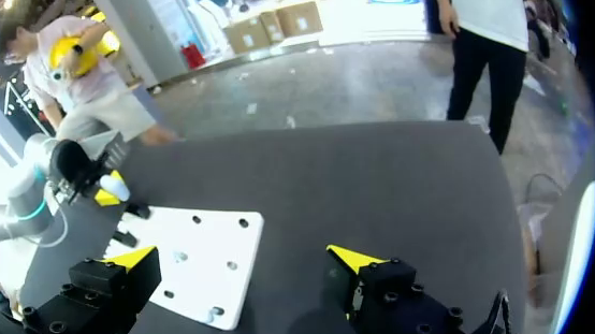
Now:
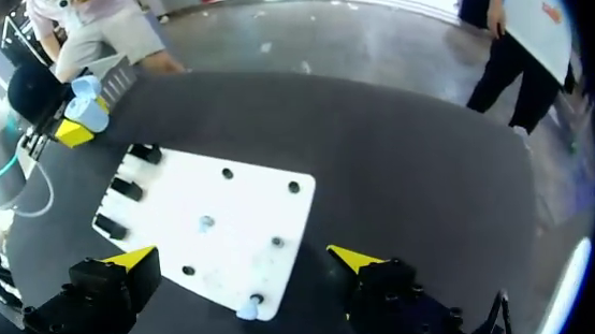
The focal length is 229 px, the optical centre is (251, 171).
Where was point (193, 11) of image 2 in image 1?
[183, 79]
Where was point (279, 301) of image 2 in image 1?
[239, 312]
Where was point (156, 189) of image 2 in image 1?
[146, 237]
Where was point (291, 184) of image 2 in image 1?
[241, 221]
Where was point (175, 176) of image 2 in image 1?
[159, 225]
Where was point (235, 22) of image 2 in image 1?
[222, 86]
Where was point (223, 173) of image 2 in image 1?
[194, 219]
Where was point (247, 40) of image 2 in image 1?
[234, 103]
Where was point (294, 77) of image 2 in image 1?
[250, 135]
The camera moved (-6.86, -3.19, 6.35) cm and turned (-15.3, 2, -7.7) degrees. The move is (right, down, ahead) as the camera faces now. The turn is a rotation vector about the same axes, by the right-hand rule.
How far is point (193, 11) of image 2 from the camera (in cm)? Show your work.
Same point in image 1: (183, 79)
Lens distortion: too large to triangulate
Depth by eye ≈ 274.3 cm
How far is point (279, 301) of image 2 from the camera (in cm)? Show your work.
Same point in image 1: (239, 312)
Lens distortion: too large to triangulate
Depth by eye ≈ 19.1 cm
